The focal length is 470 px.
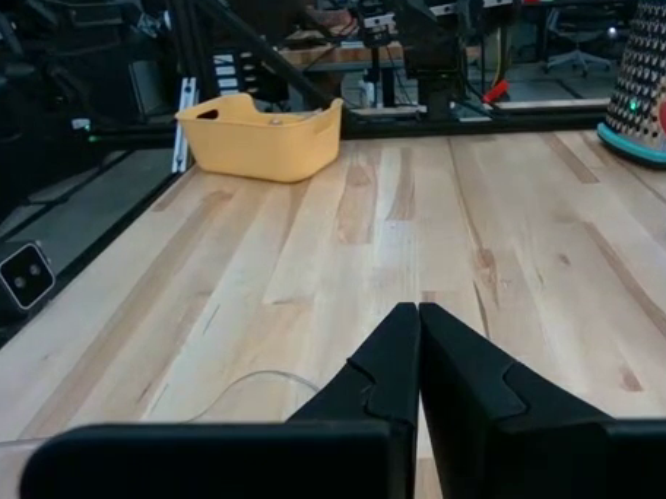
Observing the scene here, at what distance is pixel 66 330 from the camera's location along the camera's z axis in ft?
1.291

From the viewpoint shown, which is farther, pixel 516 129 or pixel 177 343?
pixel 516 129

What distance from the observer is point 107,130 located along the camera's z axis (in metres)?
0.806

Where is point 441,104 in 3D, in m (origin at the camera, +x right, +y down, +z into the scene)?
(0.167, -0.222, 0.711)

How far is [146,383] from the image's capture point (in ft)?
1.084

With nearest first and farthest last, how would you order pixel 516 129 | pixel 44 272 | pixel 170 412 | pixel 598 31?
pixel 170 412, pixel 44 272, pixel 516 129, pixel 598 31

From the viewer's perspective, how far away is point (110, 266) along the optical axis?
472mm

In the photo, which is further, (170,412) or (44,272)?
(44,272)

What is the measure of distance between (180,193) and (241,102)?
0.579ft

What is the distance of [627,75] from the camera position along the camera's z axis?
0.554m

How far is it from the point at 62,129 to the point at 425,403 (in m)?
0.884

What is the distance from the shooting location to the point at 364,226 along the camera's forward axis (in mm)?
485

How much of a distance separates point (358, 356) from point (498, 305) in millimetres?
301

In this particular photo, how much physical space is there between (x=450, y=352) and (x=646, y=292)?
0.346 m

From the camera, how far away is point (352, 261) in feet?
1.417

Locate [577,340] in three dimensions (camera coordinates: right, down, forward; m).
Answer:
(0.168, 0.063, 0.310)

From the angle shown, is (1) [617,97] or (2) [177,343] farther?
(1) [617,97]

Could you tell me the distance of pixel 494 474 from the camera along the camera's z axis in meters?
0.059

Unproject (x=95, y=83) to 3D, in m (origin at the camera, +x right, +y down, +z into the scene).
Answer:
(-0.382, -0.269, 0.811)

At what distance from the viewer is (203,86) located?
28.80 inches

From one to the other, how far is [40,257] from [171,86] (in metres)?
0.480

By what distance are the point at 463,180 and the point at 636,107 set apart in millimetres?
231

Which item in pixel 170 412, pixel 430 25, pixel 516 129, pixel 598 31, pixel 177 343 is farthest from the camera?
pixel 598 31
